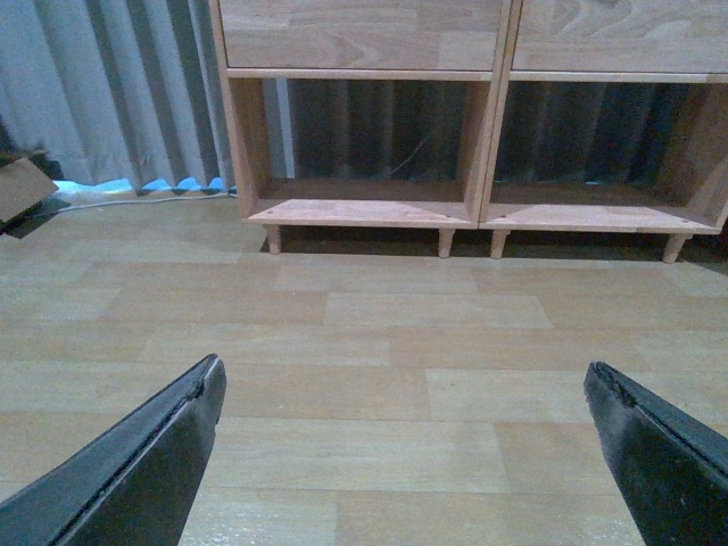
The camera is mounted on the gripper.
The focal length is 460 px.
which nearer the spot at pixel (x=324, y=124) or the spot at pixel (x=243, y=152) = the spot at pixel (x=243, y=152)
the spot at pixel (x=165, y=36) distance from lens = 1275mm
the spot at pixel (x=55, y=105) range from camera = 1383mm
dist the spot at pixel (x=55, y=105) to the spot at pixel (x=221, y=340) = 1050mm
